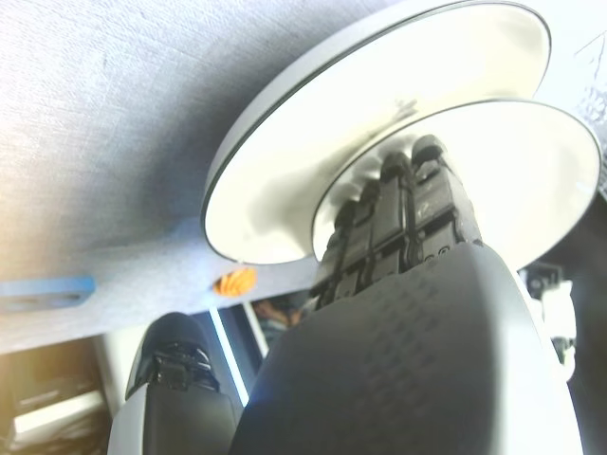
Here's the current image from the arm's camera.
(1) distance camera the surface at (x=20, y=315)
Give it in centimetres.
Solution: 18.7 cm
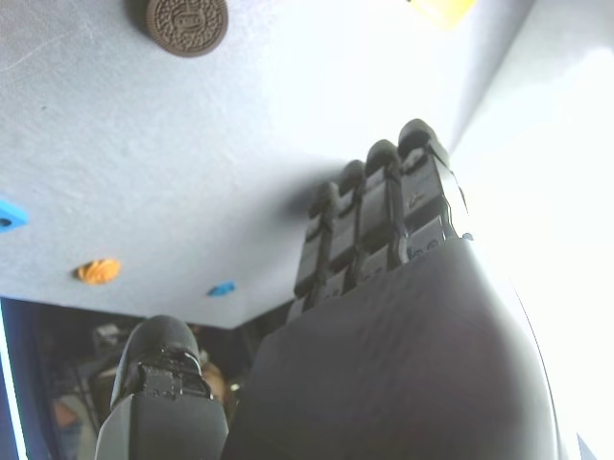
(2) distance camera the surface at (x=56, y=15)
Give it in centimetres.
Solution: 14.6 cm
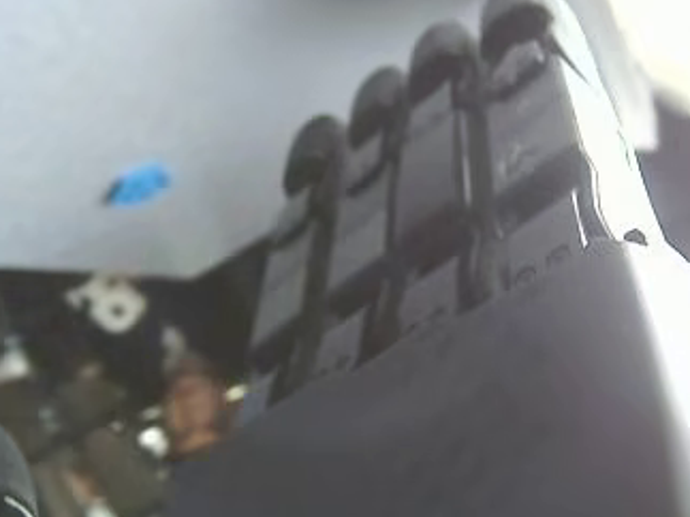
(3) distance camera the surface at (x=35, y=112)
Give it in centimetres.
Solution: 38.6 cm
